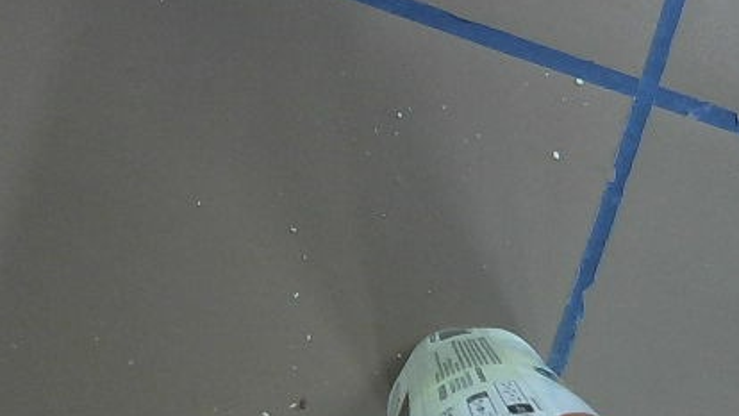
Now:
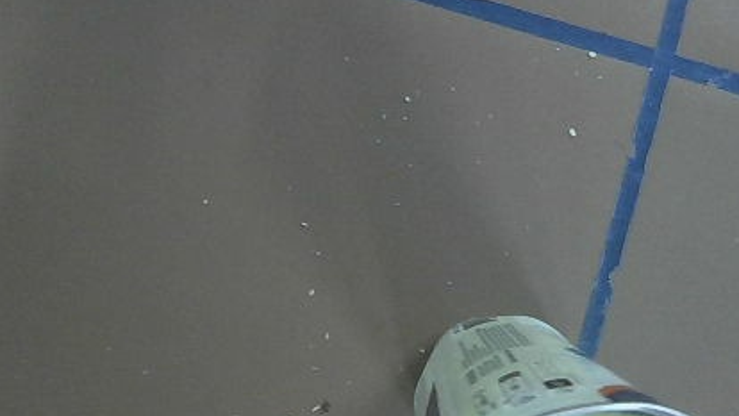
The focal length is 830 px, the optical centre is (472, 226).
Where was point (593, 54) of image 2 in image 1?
[580, 81]
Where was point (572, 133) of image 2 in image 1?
[555, 155]
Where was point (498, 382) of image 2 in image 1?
[466, 402]
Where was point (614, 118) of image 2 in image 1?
[596, 144]
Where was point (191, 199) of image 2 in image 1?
[186, 200]
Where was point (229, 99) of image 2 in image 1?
[227, 105]
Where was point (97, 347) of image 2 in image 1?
[89, 336]
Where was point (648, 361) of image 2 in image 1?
[615, 377]
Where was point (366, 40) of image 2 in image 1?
[362, 56]
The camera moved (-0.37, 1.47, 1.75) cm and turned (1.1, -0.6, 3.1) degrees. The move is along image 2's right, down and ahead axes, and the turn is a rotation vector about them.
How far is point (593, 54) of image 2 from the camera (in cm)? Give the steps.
Same point in image 1: (580, 81)
Lens distortion: small
Without the rotation = (580, 81) rotated by (-1.1, 0.6, -3.1) degrees = (581, 91)
Parallax in y = 91 − 54 = 37 px
Pixels from centre = 91 − 226 = -135 px
Depth = (focal length × move down − pixels from centre × move ahead) / parallax = (830 × 1.47 − (-135) × 1.75) / 37 = (1220.1 − (-236.25)) / 37 = 1456.35 / 37 = 39.4 cm
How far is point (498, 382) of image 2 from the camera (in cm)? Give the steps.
Same point in image 1: (466, 402)
Lens distortion: small
Without the rotation = (466, 402) rotated by (-1.1, 0.6, -3.1) degrees = (485, 419)
Parallax in y = 419 − 382 = 37 px
Pixels from centre = 419 − 226 = 193 px
Depth = (focal length × move down − pixels from centre × move ahead) / parallax = (830 × 1.47 − 193 × 1.75) / 37 = (1220.1 − 337.75) / 37 = 882.35 / 37 = 23.8 cm
